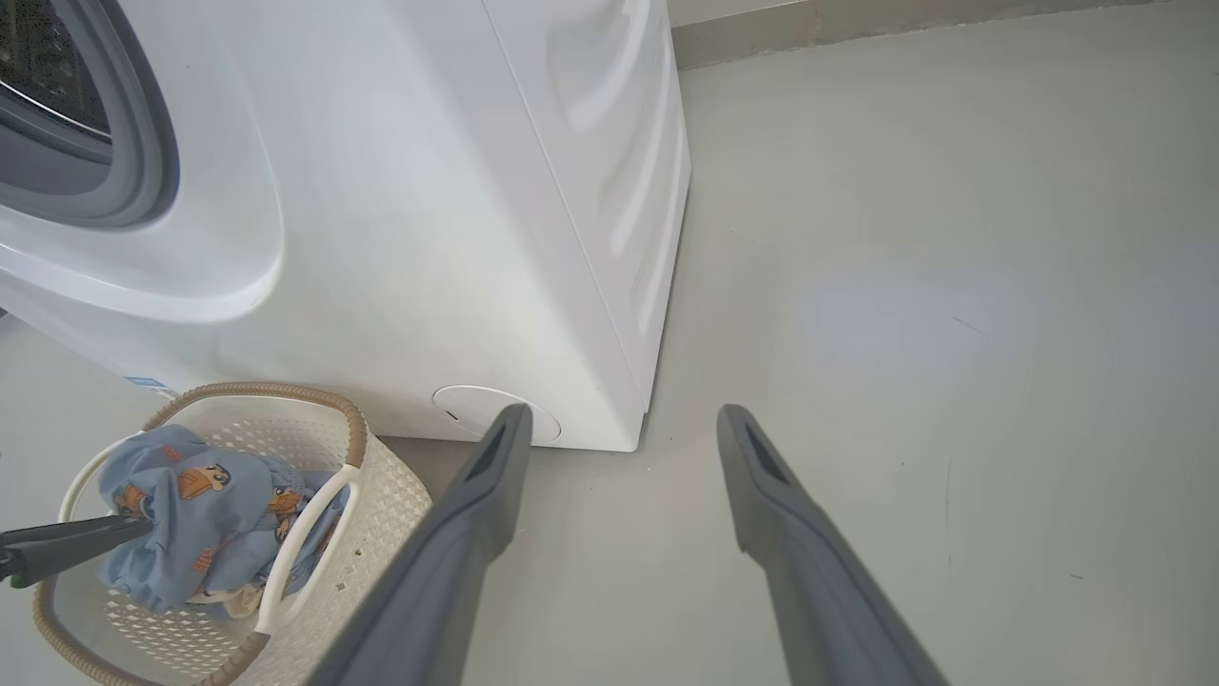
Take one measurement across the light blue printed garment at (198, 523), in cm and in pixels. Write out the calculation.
Physical size ≈ 12.4 cm
Edge pixels: (172, 609), (221, 451)
Size in the image = √((221 − 172)² + (609 − 451)²) = 165 px
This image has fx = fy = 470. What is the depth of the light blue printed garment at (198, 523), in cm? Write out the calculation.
Depth = focal length × physical size ÷ size in the image = 470 × 12.4 ÷ 165 = 35.3 cm
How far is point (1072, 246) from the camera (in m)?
0.413
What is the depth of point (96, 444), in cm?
65.8
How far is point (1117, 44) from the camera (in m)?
0.561
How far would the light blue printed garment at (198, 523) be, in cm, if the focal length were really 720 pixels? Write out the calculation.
Depth = focal length × physical size ÷ size in the image = 720 × 12.4 ÷ 165 = 54.1 cm
